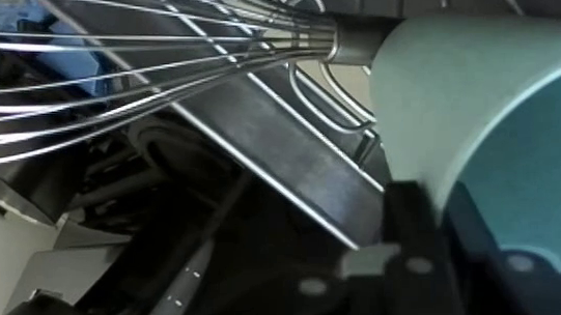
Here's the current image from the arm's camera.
> the depth at point (365, 252) in inches? Format: JSON
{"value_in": 5.7}
> Where along the depth axis is point (308, 171), counting from the camera in inches? Format: JSON
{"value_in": 16.4}
> Give me the range from the camera to point (468, 4). In inches, please. Format: JSON
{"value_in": 12.4}
> Give me the range from the camera to point (325, 124). In inches, please. Format: JSON
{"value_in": 16.6}
> What's the z-distance of point (275, 91) from the camera in inches? Format: JSON
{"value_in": 16.2}
> When you look at this picture and think about how far things are from the camera, which would you say is nearer, point (271, 99) or point (49, 262)? Format: JSON
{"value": "point (271, 99)"}
